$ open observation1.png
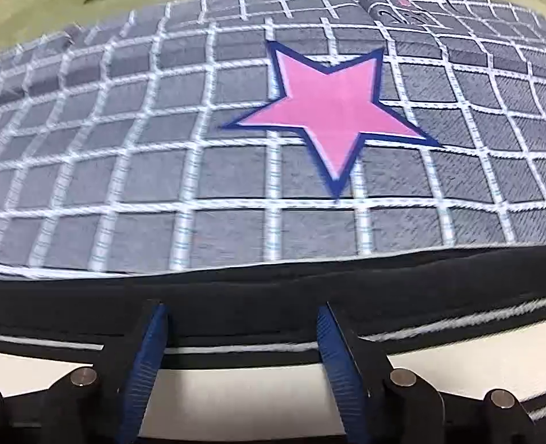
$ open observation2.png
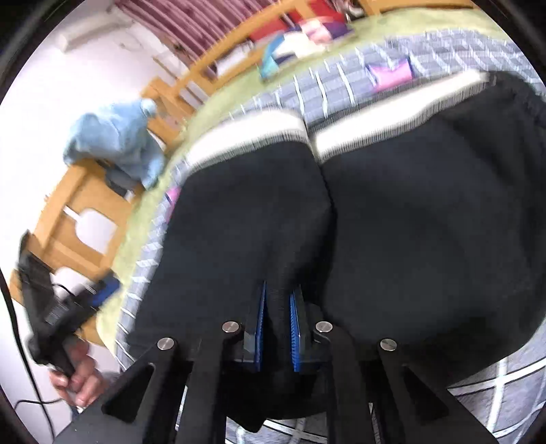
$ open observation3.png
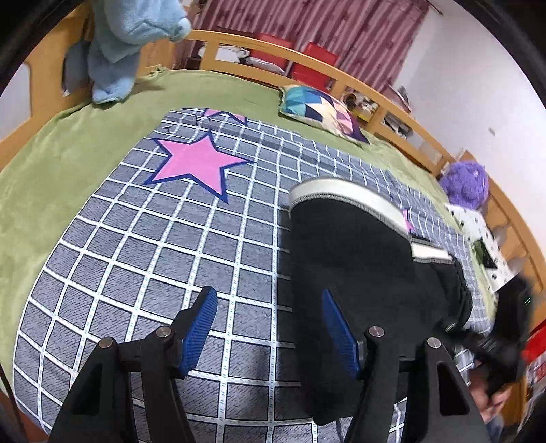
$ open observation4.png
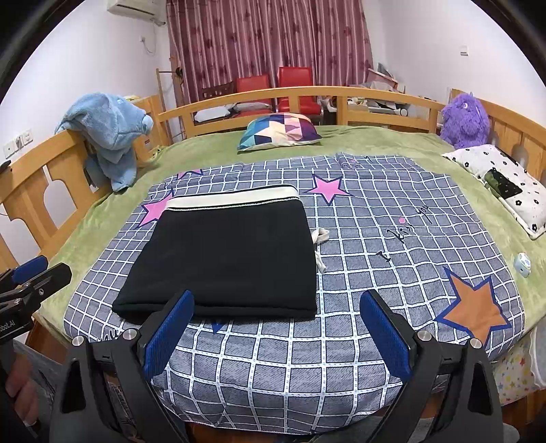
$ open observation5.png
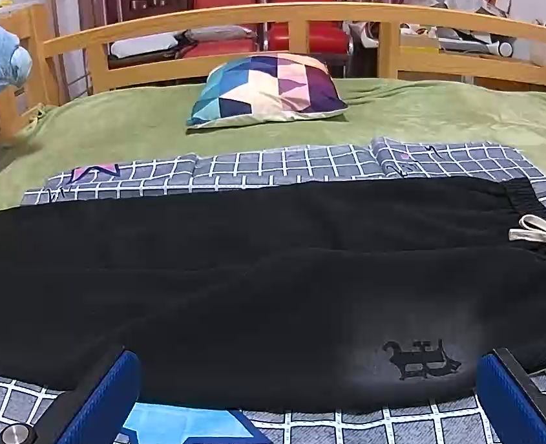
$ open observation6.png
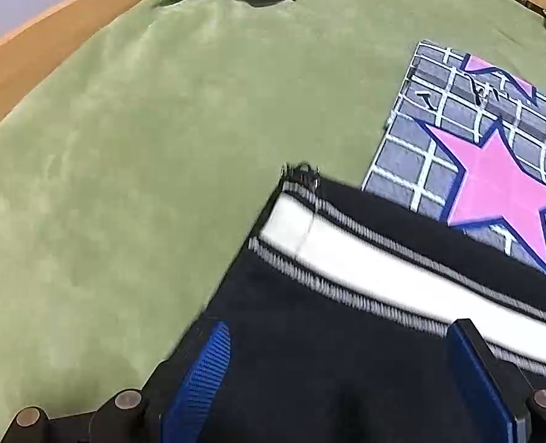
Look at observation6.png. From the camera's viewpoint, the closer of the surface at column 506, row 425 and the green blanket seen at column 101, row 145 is the surface at column 506, row 425.
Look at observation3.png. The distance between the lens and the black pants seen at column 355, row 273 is 220 mm.
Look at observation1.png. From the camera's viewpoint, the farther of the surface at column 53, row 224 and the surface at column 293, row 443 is the surface at column 53, row 224.
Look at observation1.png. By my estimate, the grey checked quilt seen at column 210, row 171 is 186 mm from the camera.
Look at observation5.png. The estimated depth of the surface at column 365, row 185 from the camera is 594 mm.
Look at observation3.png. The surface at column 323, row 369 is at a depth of 137 mm.
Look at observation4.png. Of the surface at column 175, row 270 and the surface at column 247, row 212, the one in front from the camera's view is the surface at column 175, row 270.
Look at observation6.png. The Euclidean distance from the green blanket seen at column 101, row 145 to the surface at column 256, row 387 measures 212 mm.
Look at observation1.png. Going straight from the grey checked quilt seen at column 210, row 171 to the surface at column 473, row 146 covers 159 mm.
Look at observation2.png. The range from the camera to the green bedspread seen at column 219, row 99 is 836 mm.
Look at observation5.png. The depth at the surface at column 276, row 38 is 1793 mm.
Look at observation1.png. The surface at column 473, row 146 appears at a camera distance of 193 mm.
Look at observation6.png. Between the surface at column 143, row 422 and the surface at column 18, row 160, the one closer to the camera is the surface at column 143, row 422.
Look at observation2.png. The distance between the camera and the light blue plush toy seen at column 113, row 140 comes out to 539 mm.
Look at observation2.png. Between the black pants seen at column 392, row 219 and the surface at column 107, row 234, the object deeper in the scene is the surface at column 107, row 234.
